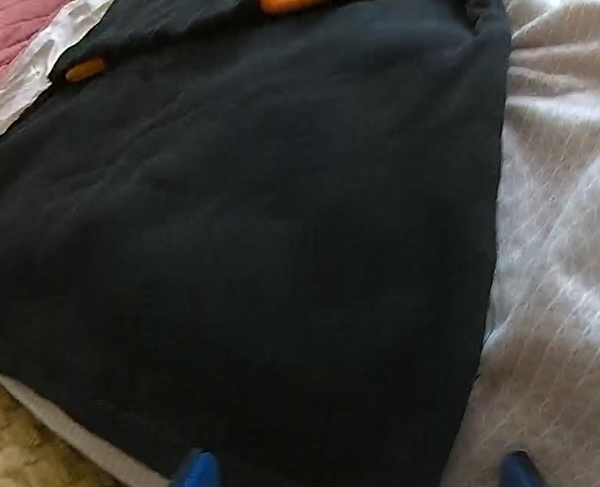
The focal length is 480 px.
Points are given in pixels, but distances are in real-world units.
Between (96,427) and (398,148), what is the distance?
0.16 metres

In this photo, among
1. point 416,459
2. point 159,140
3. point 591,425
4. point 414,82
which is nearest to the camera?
point 591,425

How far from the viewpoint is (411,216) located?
13.6cm

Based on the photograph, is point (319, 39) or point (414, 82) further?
point (319, 39)

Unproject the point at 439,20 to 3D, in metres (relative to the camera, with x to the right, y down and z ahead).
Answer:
(0.059, -0.105, 0.195)

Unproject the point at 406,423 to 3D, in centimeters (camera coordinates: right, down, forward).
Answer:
(2.7, 4.6, 11.5)

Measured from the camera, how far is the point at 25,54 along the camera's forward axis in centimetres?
62.7

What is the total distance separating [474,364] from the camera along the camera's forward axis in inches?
4.38

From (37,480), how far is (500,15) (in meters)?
0.35

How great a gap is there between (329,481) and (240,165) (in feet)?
0.40

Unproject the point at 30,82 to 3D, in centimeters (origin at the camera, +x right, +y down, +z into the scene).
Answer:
(-36.3, -23.3, 54.0)

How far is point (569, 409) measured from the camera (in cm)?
9.2

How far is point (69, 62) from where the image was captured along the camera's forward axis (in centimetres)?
37.8

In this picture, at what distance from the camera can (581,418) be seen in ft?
0.29

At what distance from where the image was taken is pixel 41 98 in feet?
1.26

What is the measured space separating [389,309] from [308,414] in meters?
0.04

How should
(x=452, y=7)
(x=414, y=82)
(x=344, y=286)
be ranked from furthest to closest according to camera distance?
(x=452, y=7) > (x=414, y=82) > (x=344, y=286)

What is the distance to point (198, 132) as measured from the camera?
21.9cm

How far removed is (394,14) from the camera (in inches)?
8.43

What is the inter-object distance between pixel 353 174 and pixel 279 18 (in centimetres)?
15.6

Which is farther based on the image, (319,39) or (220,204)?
(319,39)

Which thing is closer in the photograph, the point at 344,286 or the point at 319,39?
the point at 344,286

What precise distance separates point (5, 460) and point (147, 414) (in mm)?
170
